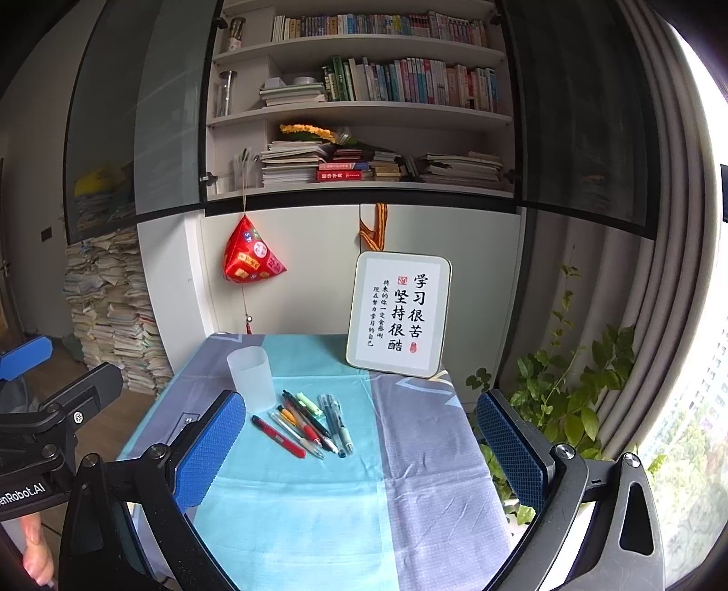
Q: What is the distance between the camera and point (x=444, y=301)?
(A) 83.7 in
(B) 20.9 in
(C) 41.8 in
(D) 167.5 in
A: B
Q: Assess if point (x=176, y=277) is at a larger distance from the camera than point (x=567, y=229).
(A) Yes
(B) No
A: A
Q: Report the point-to-point distance between point (x=567, y=229) and point (x=444, y=301).
(A) 19.8 in
(B) 9.4 in
A: A
Q: checking depth order, point (x=249, y=399) or point (x=346, y=165) nearer the camera?
(A) point (x=346, y=165)
(B) point (x=249, y=399)
A: B
Q: please estimate depth for point (x=262, y=122)
(A) 29.1 in
(B) 19.8 in
A: A
Q: How far is point (x=346, y=165) to point (x=262, y=122)?
(A) 5.3 in
(B) 8.5 in
(C) 13.7 in
A: C
